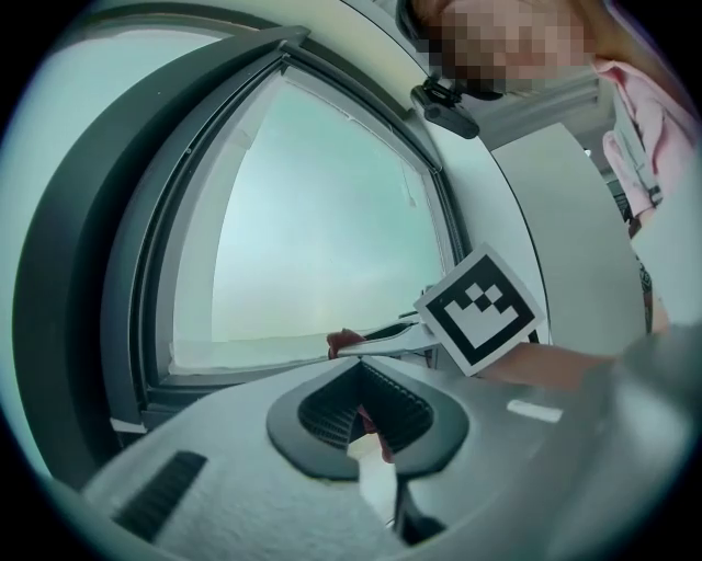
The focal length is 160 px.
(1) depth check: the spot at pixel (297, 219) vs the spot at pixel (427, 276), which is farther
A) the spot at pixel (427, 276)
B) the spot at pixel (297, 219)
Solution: A
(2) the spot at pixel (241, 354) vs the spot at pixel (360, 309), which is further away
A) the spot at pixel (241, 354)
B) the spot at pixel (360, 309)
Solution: B
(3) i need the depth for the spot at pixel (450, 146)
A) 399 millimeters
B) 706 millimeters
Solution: B
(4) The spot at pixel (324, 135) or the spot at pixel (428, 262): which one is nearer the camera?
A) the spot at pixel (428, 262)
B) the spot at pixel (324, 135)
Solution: B
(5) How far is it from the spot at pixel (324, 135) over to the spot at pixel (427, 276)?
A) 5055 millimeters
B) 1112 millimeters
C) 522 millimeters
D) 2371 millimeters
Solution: C
